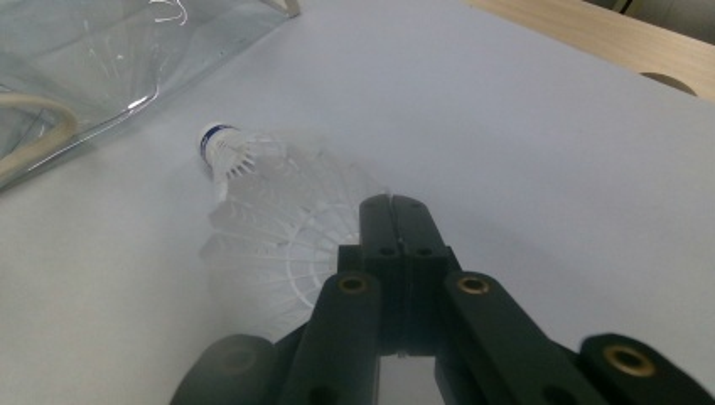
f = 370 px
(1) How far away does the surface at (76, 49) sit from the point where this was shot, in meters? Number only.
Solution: 0.277
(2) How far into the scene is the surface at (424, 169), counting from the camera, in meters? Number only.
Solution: 0.213
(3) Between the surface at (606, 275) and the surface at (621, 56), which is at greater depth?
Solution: surface at (621, 56)
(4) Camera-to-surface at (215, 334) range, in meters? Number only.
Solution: 0.167
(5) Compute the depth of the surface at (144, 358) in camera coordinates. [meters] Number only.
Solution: 0.163
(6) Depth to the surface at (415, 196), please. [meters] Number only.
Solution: 0.204
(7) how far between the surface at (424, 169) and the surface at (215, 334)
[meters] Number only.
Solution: 0.139
